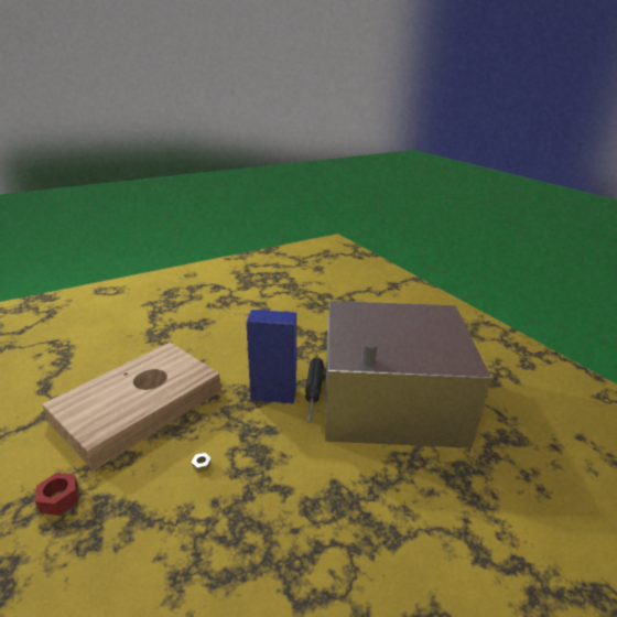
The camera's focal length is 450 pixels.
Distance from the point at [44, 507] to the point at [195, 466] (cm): 10.7 centimeters
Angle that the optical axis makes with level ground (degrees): 29 degrees
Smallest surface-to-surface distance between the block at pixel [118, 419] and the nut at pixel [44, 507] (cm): 1.6 centimeters
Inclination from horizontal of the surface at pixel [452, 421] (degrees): 90 degrees
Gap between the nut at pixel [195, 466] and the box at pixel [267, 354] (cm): 7.8 centimeters
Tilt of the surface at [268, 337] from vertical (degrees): 0 degrees
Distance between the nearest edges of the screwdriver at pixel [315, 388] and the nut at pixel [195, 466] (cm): 8.9 centimeters
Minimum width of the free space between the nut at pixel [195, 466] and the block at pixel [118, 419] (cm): 5.4 centimeters
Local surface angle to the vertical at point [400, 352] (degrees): 90 degrees
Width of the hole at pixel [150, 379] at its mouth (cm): 3.1 centimeters
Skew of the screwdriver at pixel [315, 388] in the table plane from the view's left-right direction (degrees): 84 degrees
